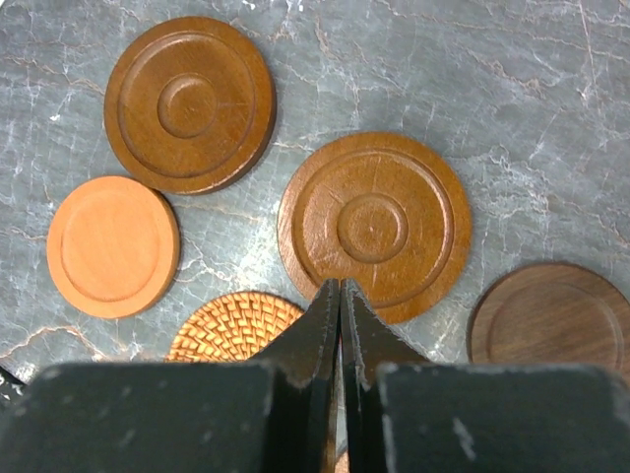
Prompt: Give me the range from the camera to point column 260, row 267.
A) 13.6 centimetres
B) 26.2 centimetres
Response: B

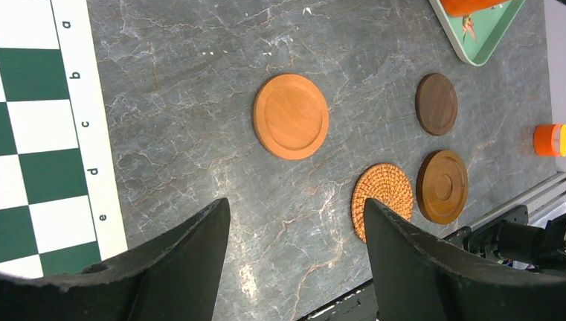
Prompt: Give me the range from the camera to point column 547, row 290.
A) 4.1 centimetres
B) 1.9 centimetres
Response: A

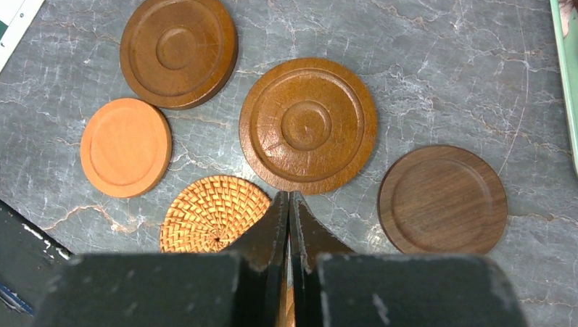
Prompt: Give me the range from the camera to point column 179, row 57.
A) 6.7 centimetres
B) 13.6 centimetres
C) 3.3 centimetres
D) 27.7 centimetres
Response: D

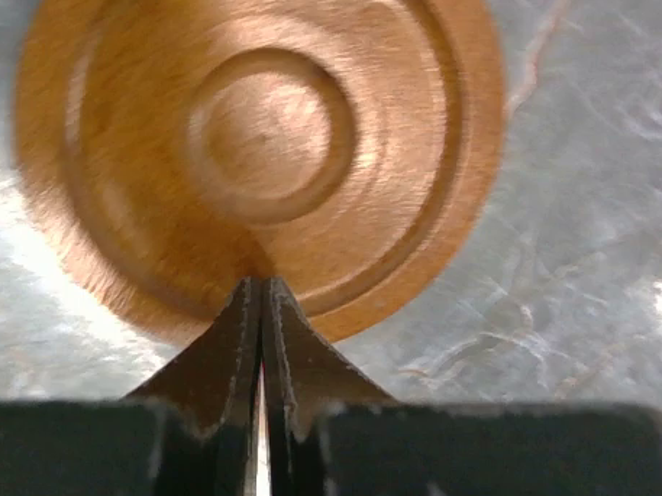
Prompt: Give me the range from the camera to point column 362, row 219.
A) 15.1 centimetres
B) 7.4 centimetres
Response: A

